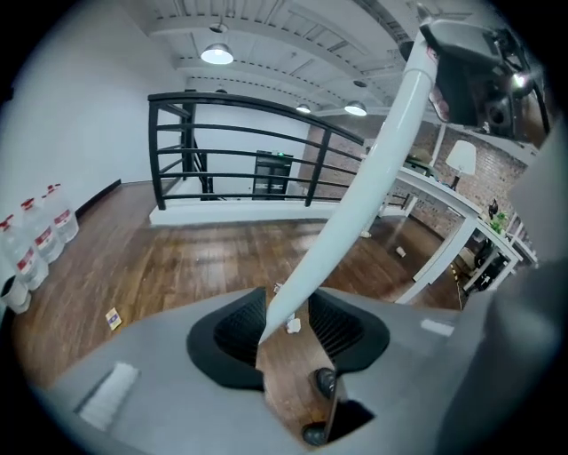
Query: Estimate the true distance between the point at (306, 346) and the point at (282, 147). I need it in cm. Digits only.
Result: 683.5
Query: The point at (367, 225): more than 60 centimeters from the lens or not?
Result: Yes.
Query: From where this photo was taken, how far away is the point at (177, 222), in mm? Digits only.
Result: 951
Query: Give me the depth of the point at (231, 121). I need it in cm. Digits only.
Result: 430.0
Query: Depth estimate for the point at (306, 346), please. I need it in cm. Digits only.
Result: 46.3
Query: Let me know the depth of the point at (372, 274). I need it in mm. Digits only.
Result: 903
